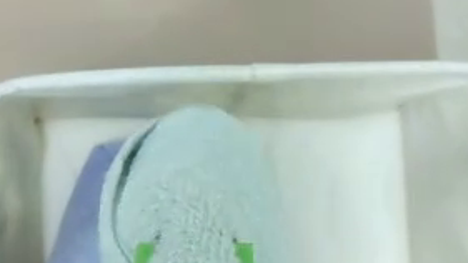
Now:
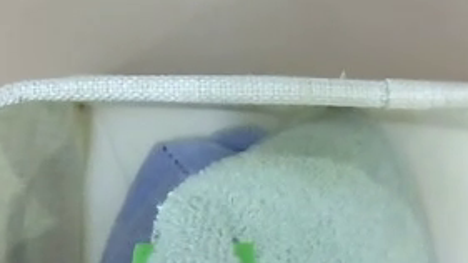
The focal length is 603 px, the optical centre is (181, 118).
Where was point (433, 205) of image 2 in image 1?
[313, 182]
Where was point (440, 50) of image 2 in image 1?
[308, 65]
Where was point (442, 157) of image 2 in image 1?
[316, 145]
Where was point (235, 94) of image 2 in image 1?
[157, 79]
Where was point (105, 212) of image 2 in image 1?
[57, 205]
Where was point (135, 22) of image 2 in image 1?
[74, 56]
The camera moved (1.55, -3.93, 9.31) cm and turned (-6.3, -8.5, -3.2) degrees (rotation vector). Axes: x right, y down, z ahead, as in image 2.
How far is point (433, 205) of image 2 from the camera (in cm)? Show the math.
In image 1: (313, 182)
Lens distortion: too large to triangulate
Depth ≈ 29.8 cm
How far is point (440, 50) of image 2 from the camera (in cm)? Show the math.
In image 1: (308, 65)
Lens distortion: too large to triangulate
Depth ≈ 29.8 cm
